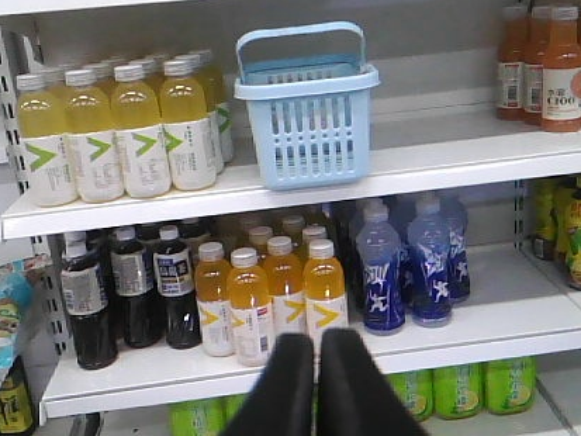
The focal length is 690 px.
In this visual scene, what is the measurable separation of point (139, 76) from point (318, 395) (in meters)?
0.91

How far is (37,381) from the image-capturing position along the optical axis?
144.1 centimetres

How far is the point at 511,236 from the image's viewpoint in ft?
4.72

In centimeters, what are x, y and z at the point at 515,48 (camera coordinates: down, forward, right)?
(-29.4, 119.1, 39.0)

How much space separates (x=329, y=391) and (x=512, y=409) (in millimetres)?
1341

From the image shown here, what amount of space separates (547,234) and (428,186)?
0.44 meters

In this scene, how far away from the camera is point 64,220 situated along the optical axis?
0.98m

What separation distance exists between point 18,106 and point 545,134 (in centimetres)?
80.2

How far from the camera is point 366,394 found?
0.305 ft

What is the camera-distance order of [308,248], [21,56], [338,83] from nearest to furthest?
1. [338,83]
2. [308,248]
3. [21,56]

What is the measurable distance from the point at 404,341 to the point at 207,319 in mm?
321

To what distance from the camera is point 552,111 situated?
1114 millimetres

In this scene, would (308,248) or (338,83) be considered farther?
(308,248)

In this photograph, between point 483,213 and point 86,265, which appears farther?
point 483,213

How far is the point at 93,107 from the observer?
37.60 inches

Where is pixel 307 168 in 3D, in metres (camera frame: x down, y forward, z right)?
(-0.069, 0.958, 0.023)

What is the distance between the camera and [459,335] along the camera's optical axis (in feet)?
3.73

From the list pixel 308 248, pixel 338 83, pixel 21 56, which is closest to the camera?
pixel 338 83

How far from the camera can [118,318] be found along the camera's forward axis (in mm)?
1206

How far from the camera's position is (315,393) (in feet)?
0.33

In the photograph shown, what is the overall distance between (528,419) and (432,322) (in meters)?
0.33

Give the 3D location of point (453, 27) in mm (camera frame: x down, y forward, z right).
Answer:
(-356, 1283, 304)
